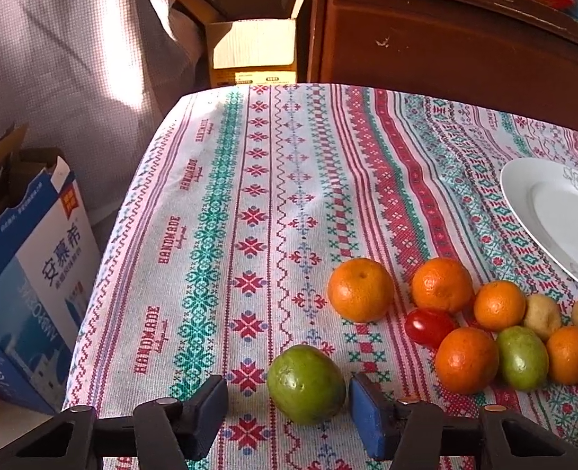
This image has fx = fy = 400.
### Say the depth of pixel (349, 453).
5.6 inches

### What's the depth to pixel (220, 177)?
11.4 inches

### Looking at this photo, what's the depth of pixel (51, 160)?
17.3 inches

### From where this photo was taken, how far away is pixel (178, 378)?
6.5 inches

### At what distance from the camera does pixel (560, 442) appear?
2.5 inches

### Could you work out the distance between pixel (560, 442) and pixel (58, 153)?
21.1 inches

### How far does the camera sit from pixel (194, 332)?
7.3 inches

### I want to know how far pixel (58, 153) is from the camera.
17.1 inches

